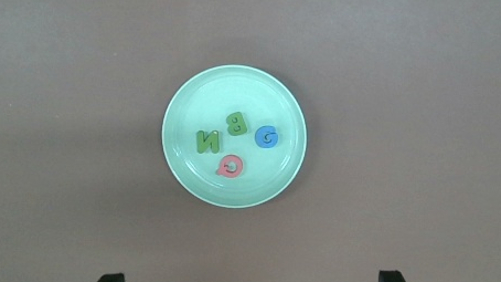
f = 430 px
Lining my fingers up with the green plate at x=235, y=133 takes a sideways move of 4.8 cm left.
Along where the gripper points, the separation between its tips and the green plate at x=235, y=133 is 44.2 cm.
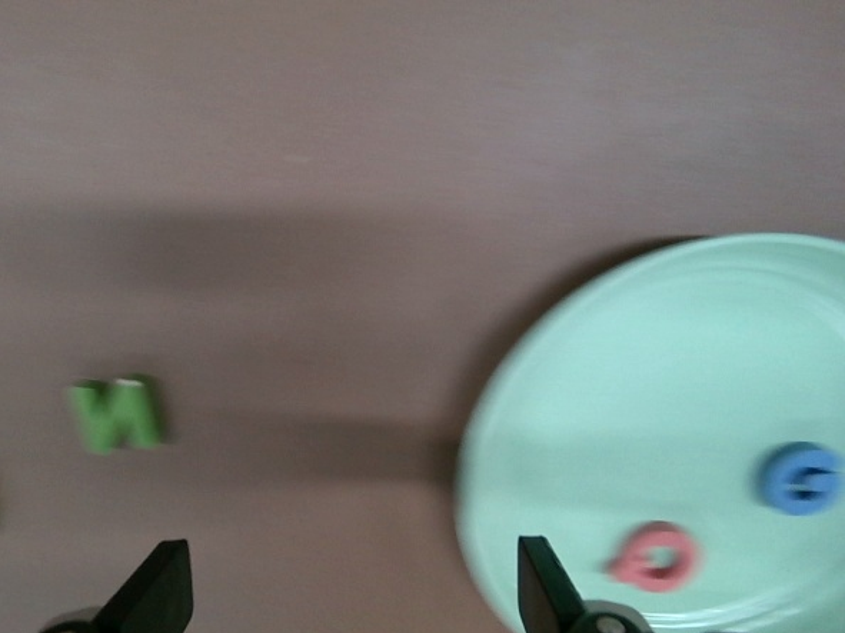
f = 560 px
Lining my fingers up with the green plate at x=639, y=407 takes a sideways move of 11.3 cm right.
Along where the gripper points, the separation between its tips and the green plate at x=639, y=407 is 6.4 cm.
